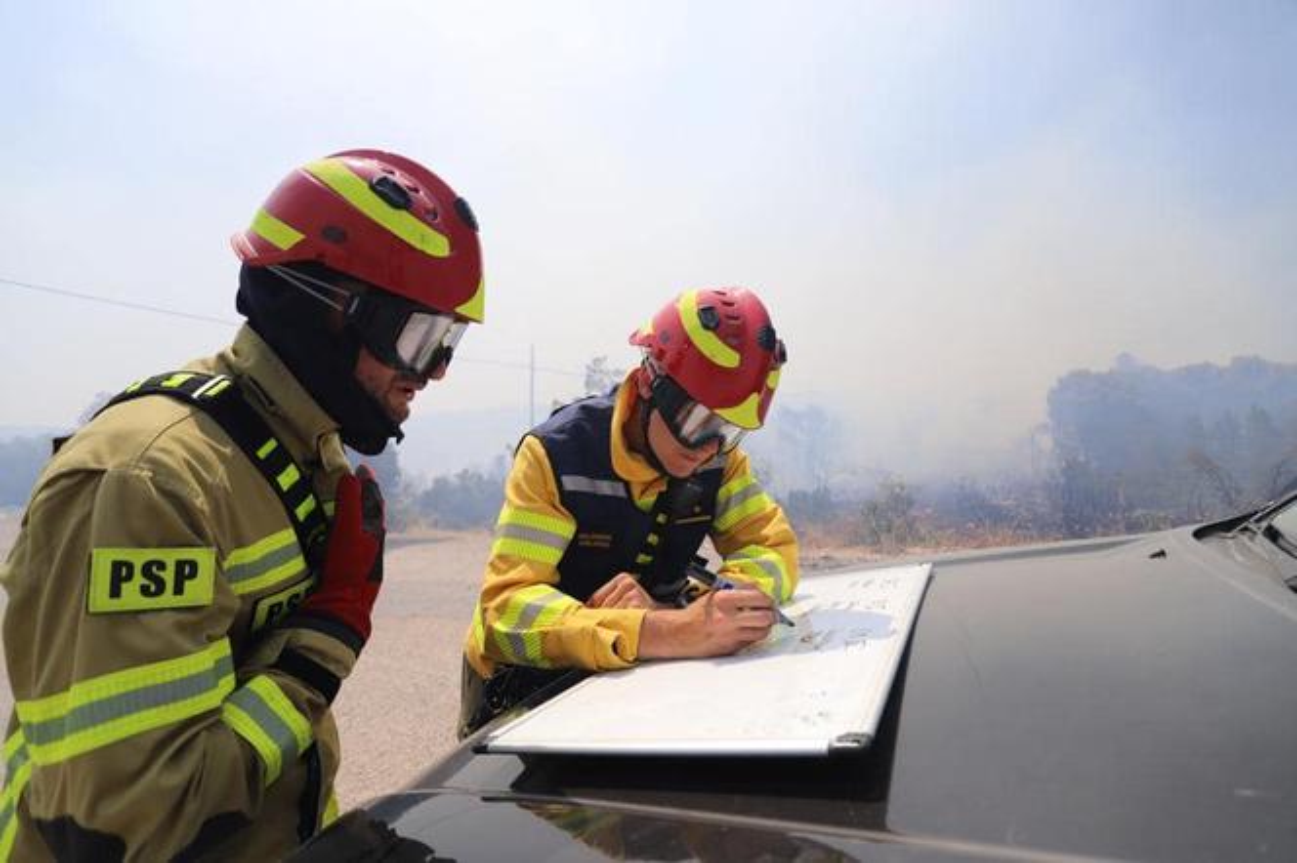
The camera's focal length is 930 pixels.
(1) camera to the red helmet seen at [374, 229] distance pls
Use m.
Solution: about 1.10 m
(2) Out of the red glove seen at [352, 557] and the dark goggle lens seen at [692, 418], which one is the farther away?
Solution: the dark goggle lens
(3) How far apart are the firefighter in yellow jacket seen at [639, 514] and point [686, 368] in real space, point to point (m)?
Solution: about 0.26 m
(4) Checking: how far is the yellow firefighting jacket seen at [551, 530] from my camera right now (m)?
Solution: about 1.42 m
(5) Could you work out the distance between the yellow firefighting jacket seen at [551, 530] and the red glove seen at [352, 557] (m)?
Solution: about 0.41 m
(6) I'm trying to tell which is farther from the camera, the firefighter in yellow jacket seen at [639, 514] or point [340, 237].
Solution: the firefighter in yellow jacket seen at [639, 514]
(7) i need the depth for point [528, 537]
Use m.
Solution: about 1.40 m
